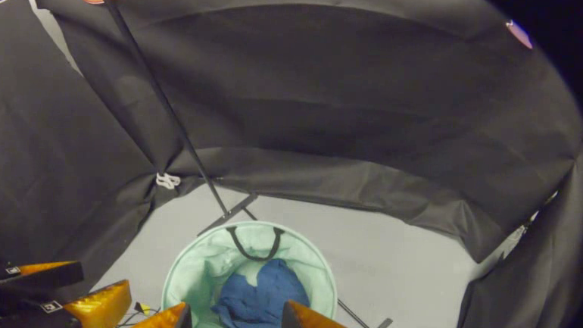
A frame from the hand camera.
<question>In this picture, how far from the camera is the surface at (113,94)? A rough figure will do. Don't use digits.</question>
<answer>Fifty-seven centimetres.</answer>
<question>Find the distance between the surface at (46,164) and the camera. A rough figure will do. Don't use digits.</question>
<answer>Sixty-one centimetres.</answer>
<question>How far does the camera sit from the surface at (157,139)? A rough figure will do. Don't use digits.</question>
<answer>Seventy-five centimetres.</answer>
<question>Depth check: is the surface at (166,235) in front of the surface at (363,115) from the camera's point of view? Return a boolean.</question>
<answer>False</answer>
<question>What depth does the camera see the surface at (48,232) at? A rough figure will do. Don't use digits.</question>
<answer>Sixty-two centimetres.</answer>
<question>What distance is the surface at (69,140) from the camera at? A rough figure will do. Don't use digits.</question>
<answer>Sixty-four centimetres.</answer>
